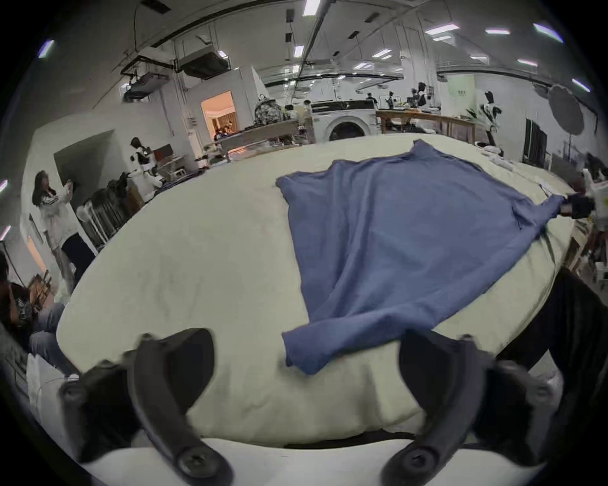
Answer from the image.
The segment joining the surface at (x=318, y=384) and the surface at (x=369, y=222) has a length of 9.1 inches.
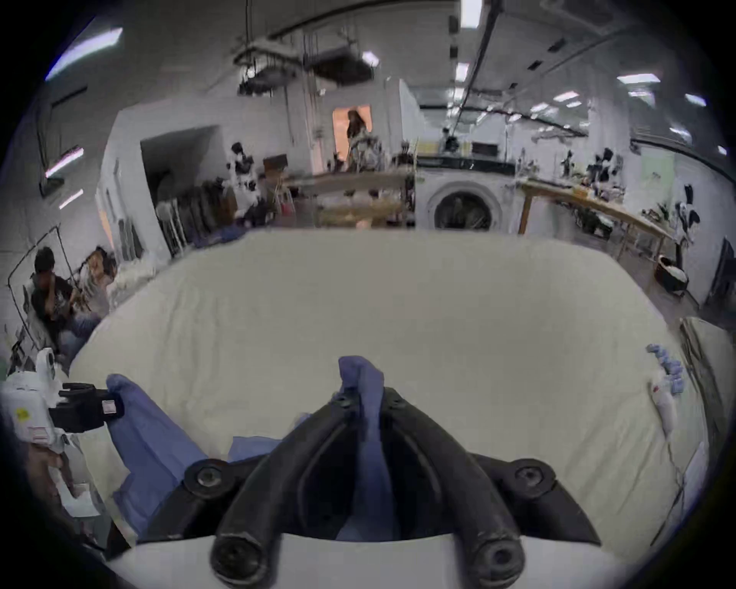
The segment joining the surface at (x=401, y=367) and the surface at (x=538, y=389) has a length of 8.6 inches.
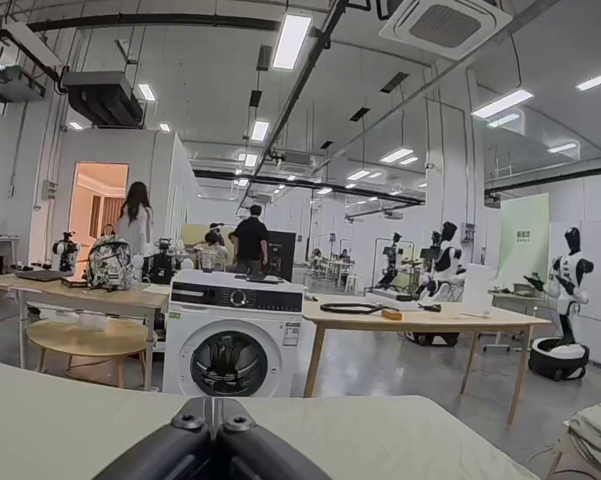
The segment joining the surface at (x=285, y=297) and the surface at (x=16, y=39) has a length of 178.0 inches.
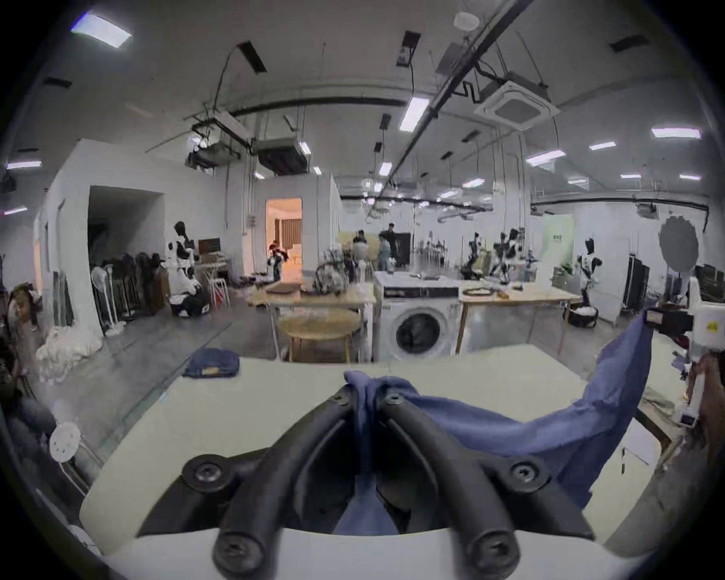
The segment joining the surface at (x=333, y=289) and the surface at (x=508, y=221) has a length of 244.8 inches.
